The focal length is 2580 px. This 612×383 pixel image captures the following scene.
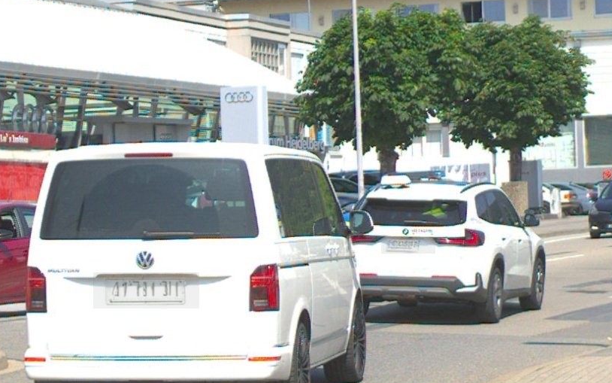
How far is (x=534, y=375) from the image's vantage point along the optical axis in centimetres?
2183

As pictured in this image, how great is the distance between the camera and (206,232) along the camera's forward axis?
17.1m

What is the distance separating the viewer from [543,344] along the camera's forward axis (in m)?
26.3

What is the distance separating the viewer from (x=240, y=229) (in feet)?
56.4

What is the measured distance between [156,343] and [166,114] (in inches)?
2189

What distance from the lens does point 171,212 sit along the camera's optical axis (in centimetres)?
1727

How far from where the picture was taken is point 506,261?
2906 cm

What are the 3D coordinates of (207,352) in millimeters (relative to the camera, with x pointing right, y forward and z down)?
(-658, 17143, 1064)

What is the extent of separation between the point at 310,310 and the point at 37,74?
165 feet

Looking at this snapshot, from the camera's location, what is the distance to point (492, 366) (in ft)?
76.2

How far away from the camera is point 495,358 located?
2419 cm

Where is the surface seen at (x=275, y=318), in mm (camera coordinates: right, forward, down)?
(-206, 17196, 845)

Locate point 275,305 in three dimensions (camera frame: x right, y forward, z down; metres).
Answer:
(-0.20, 17.16, 0.76)

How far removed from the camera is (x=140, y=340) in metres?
17.2
